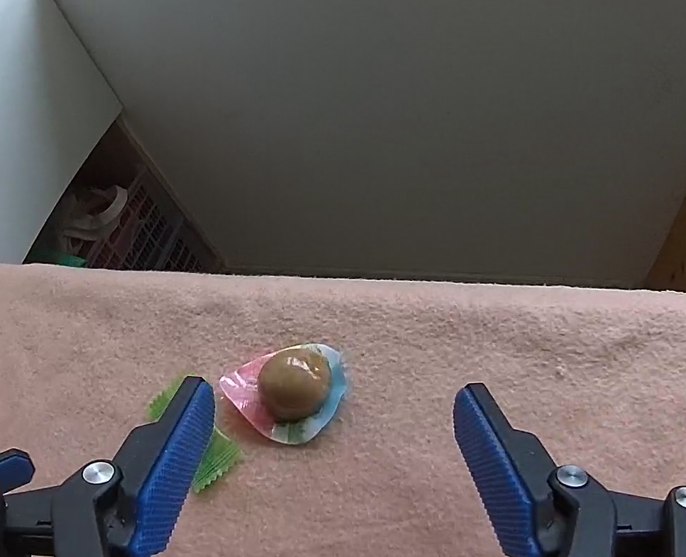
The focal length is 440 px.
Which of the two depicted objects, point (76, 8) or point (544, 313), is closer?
point (544, 313)

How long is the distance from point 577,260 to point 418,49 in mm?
517

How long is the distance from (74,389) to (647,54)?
0.641 metres

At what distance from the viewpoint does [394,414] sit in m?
0.150

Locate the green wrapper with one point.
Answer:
(213, 461)

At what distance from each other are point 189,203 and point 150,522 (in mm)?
828

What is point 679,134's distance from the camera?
46.4 centimetres

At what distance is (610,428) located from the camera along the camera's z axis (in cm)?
12.5

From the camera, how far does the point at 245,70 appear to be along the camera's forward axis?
53.9 centimetres

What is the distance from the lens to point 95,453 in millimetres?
166

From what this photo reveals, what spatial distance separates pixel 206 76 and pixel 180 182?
0.886 ft

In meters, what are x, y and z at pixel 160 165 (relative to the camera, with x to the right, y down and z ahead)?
(-0.336, -0.209, 0.741)

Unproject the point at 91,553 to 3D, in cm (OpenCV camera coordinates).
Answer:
(-4.0, 4.4, 5.1)

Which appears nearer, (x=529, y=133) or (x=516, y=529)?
(x=516, y=529)

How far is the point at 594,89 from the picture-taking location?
456 millimetres

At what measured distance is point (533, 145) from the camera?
1.833 ft

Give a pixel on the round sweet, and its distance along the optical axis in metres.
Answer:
(295,389), 0.150 metres

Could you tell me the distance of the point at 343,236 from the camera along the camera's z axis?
835 millimetres

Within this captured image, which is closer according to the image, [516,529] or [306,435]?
[516,529]
